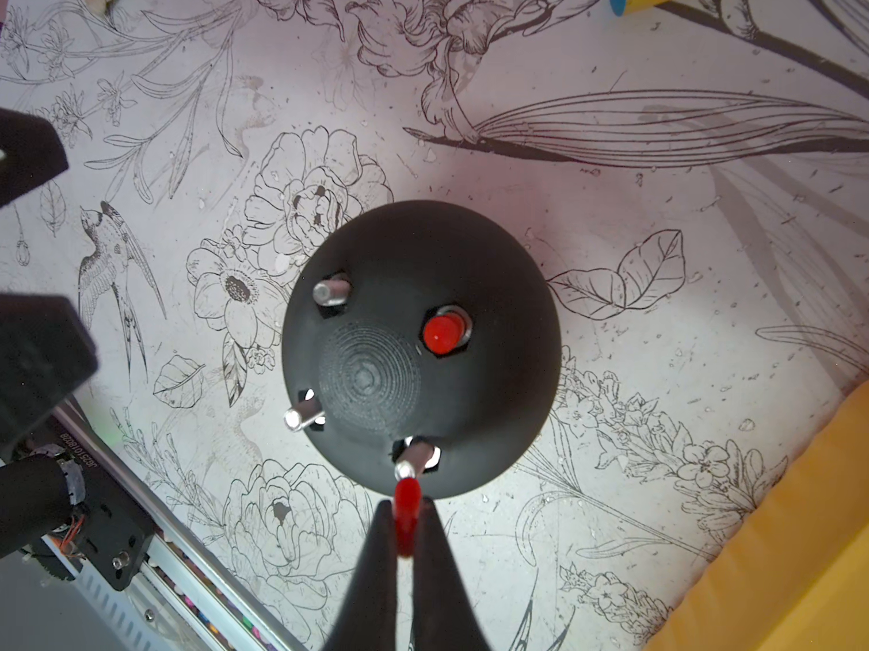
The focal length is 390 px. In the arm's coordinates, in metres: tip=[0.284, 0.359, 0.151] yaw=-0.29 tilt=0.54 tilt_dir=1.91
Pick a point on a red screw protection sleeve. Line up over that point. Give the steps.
Red screw protection sleeve: at (406, 517)
Where the gripper would land: (436, 470)
Error right in the picture ≈ 0.003 m
Error up in the picture ≈ 0.005 m (measured in the arm's xy plane; from this camera angle, the point appears below the landing spot)
Picture right, in the arm's axes = (cos(yaw), sin(yaw)) = (cos(-0.29), sin(-0.29)) = (0.958, -0.286)
Picture up, in the arm's axes = (-sin(yaw), cos(yaw)) = (0.286, 0.958)
Move = error right × picture right + error up × picture up = 0.003 × (0.958, -0.286) + 0.005 × (0.286, 0.958) = (0.004, 0.004) m
Goal = tip + move = (0.284, 0.359) + (0.004, 0.004) = (0.288, 0.363) m
Length of the move = √(0.004² + 0.004²) = 0.006 m
Lined up already (within 0.02 m)? 0.006 < 0.02, so yes
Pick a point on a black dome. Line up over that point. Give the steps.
Black dome: at (420, 347)
Where the gripper would land: (436, 470)
Error right in the picture ≈ -0.004 m
Error up in the picture ≈ 0.037 m
Picture right, in the arm's axes = (cos(yaw), sin(yaw)) = (cos(-0.29), sin(-0.29)) = (0.958, -0.286)
Picture up, in the arm's axes = (-sin(yaw), cos(yaw)) = (0.286, 0.958)
Move = error right × picture right + error up × picture up = -0.004 × (0.958, -0.286) + 0.037 × (0.286, 0.958) = (0.007, 0.037) m
Goal = tip + move = (0.284, 0.359) + (0.007, 0.037) = (0.291, 0.396) m
Length of the move = √(0.007² + 0.037²) = 0.038 m
Lined up already (within 0.02 m)? 0.038 ≥ 0.02, so no
